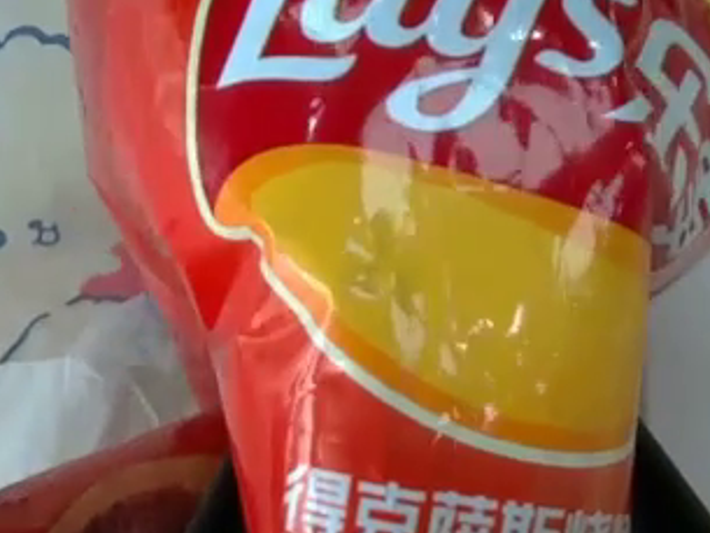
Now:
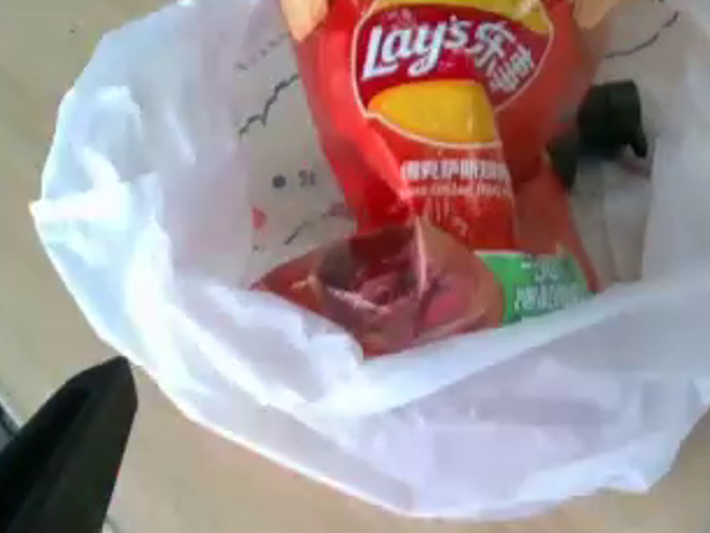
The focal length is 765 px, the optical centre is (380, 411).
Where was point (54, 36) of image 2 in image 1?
out of view
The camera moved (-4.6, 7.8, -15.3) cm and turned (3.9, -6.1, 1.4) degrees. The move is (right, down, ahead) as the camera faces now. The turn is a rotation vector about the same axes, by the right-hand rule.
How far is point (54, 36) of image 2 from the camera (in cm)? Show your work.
Same point in image 1: out of view, so can't triangulate
Depth by eye ≈ 50.5 cm
